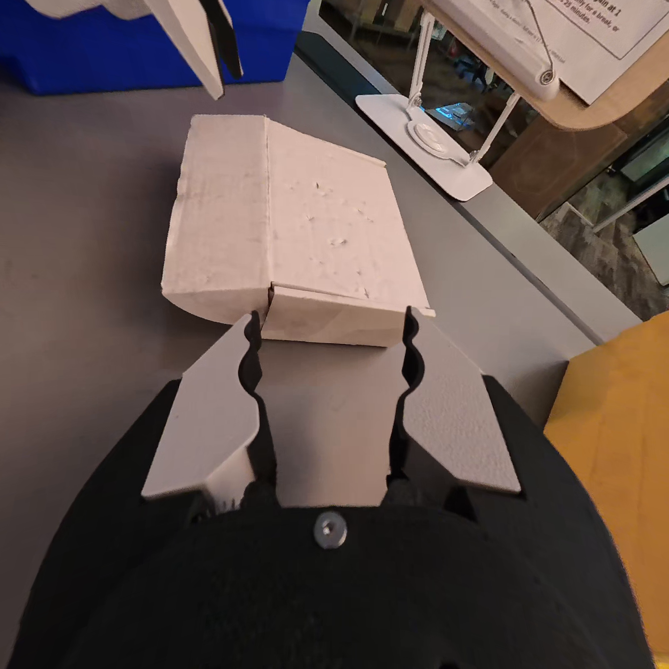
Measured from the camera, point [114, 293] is 16.3 centimetres away.
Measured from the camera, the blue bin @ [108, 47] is 20.9 centimetres away.
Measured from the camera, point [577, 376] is 27.4 centimetres away.
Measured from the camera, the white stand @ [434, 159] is 41.8 centimetres away.
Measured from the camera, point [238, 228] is 15.1 centimetres away.
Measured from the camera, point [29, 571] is 10.5 centimetres away.
